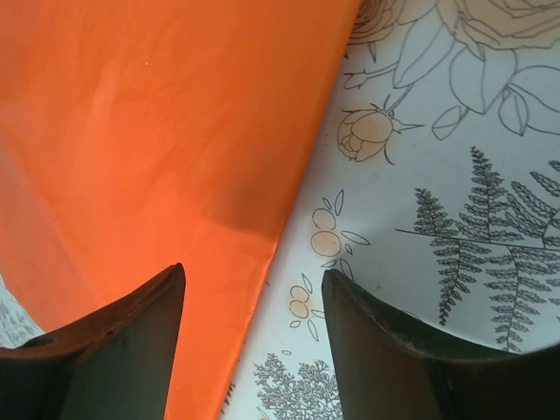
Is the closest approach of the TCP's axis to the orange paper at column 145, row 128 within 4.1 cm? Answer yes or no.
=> no
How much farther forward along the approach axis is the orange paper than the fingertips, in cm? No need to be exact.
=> 7 cm
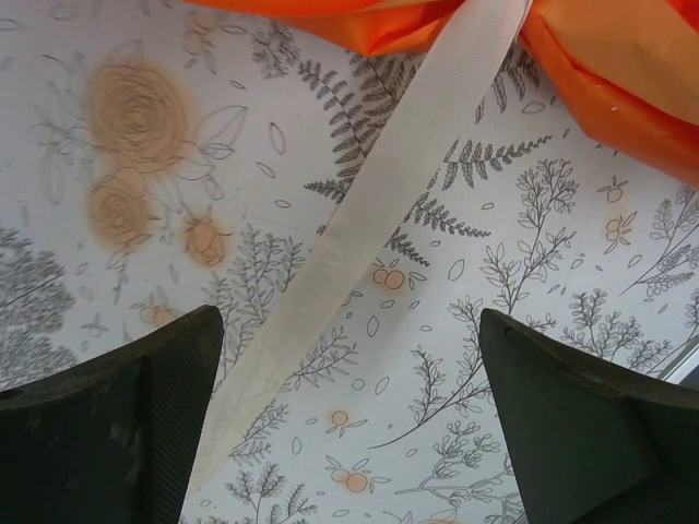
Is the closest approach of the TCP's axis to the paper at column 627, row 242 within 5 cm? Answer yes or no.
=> no
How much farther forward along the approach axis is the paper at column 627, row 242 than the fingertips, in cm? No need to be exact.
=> 4 cm
